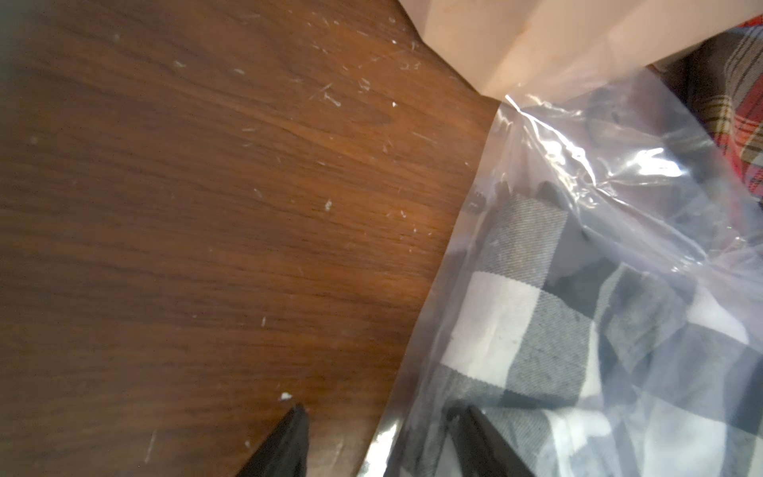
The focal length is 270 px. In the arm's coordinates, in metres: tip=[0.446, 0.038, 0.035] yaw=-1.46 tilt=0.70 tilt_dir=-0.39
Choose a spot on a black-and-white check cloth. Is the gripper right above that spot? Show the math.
Black-and-white check cloth: pixel (632, 366)
Going straight down, the gripper lands at: (369, 390)
Error right in the picture ≈ 0.121 m
Error up in the picture ≈ 0.004 m
Picture right, in the arm's axes = (cos(yaw), sin(yaw)) = (cos(-1.46), sin(-1.46)) = (0.111, -0.994)
Picture up, in the arm's axes = (-sin(yaw), cos(yaw)) = (0.994, 0.111)
Move = error right × picture right + error up × picture up = 0.121 × (0.111, -0.994) + 0.004 × (0.994, 0.111) = (0.017, -0.120) m
Goal = tip + move = (0.446, 0.038) + (0.017, -0.120) = (0.463, -0.082) m
Length of the move = √(0.017² + (-0.120)²) = 0.121 m
Lined up (within 0.02 m)? 0.121 ≥ 0.02, so no
